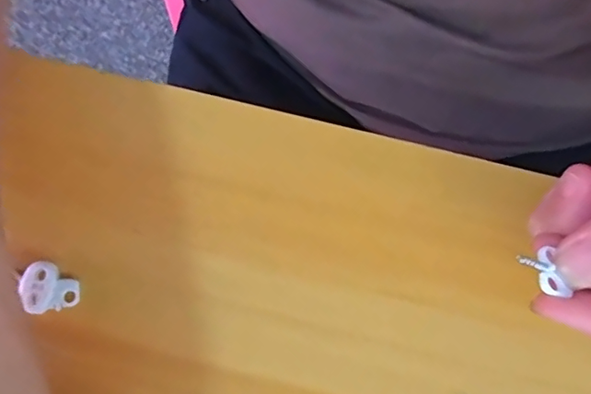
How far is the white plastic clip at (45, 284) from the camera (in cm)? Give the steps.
Endpoints: (17, 287), (80, 287)
Actual span ≈ 2.7 cm
Apparent span = 80 − 17 = 63 px
Focal length ≈ 530 px
Distance = focal length × actual span / apparent span = 530 × 2.7 / 63 = 22.7 cm
